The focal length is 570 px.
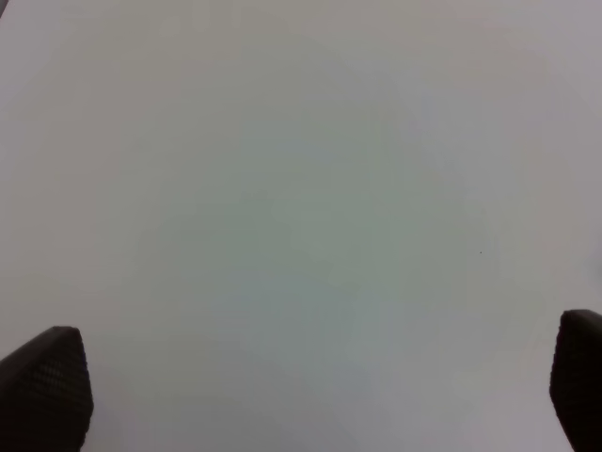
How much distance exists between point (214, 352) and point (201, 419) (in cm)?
4.2

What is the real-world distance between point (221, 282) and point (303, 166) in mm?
117

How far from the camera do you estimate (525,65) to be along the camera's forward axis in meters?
0.526

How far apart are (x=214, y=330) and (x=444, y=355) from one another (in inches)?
5.95

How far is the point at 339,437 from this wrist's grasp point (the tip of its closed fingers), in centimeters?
24.7

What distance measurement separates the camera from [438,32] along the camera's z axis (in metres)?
0.541

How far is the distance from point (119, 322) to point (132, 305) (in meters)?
0.013

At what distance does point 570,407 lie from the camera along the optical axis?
0.374ft

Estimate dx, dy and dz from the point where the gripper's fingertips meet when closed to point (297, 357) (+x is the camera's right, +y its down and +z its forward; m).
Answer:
(-0.008, 0.056, 0.250)

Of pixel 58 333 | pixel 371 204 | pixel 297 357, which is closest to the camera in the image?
pixel 58 333

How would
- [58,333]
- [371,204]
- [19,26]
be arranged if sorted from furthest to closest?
[19,26], [371,204], [58,333]

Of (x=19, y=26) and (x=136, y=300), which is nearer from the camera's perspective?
(x=136, y=300)

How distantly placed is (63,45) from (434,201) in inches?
13.46

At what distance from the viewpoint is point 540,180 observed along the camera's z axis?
1.501ft

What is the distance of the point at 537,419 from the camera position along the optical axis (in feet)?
1.181

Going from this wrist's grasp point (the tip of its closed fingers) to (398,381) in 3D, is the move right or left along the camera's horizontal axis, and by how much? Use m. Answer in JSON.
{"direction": "right", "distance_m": 0.056}

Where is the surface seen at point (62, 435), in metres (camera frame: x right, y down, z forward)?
(-0.045, 0.039, 0.108)

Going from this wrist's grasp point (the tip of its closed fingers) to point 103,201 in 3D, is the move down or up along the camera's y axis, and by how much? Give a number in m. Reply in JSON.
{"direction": "up", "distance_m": 0.046}

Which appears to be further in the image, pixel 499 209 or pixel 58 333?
pixel 499 209

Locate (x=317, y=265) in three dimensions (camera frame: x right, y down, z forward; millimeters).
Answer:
(10, 27, 406)

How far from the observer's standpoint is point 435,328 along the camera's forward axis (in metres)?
0.387

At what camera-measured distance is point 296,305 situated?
389 mm

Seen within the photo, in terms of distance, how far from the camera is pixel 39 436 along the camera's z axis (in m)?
0.100

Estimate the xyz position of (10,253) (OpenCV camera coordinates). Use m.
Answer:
(-0.200, 0.018, 0.395)

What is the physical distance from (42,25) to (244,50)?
17.8 centimetres

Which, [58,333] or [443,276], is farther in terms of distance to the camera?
[443,276]

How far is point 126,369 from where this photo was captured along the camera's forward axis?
0.359 metres
